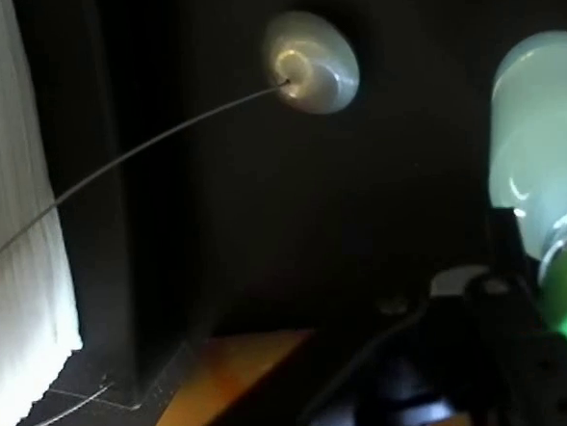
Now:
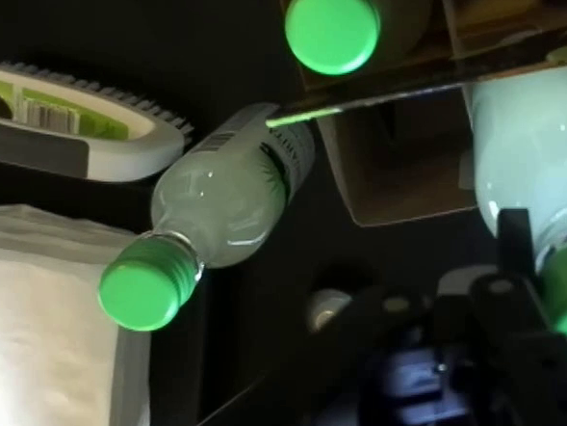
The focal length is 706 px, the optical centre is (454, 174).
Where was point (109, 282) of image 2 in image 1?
out of view
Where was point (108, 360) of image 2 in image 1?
out of view
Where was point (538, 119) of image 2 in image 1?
moved
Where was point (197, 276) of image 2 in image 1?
out of view
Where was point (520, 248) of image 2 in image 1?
on the gripper
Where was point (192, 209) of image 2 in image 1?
out of view
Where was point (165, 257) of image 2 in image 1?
out of view
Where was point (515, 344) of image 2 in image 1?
on the gripper
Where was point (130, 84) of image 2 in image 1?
out of view
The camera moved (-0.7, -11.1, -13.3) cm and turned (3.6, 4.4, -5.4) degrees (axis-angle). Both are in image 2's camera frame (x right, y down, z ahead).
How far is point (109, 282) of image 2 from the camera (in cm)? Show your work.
In image 1: out of view, so can't triangulate
Depth ≈ 22.0 cm
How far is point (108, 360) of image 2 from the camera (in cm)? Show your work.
In image 1: out of view, so can't triangulate
Depth ≈ 32.1 cm
